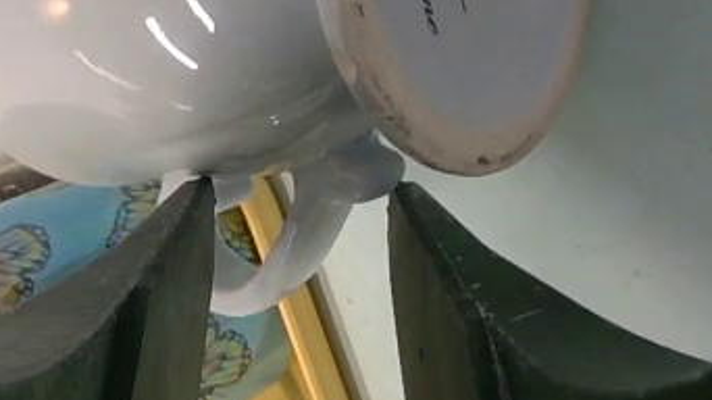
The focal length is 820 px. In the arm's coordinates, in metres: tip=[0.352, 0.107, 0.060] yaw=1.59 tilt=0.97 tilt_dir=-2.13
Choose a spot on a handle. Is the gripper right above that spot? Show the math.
Handle: pixel (361, 171)
Going straight down, the gripper lands at: (300, 195)
Gap right in the picture ~ 0.010 m
Gap up in the picture ~ 0.008 m
Picture right, in the arm's axes = (cos(yaw), sin(yaw)) = (cos(1.59), sin(1.59)) = (-0.019, 1.000)
Picture up, in the arm's axes = (-sin(yaw), cos(yaw)) = (-1.000, -0.019)
Move = gap right * picture right + gap up * picture up = 0.010 * (-0.019, 1.000) + 0.008 * (-1.000, -0.019) = (-0.008, 0.010) m
Target = tip + move = (0.352, 0.107) + (-0.008, 0.010) = (0.344, 0.117) m
Distance to move = sqrt((-0.008)**2 + 0.010**2) = 0.013 m
Lined up (within 0.02 m)? 0.013 < 0.02, so yes
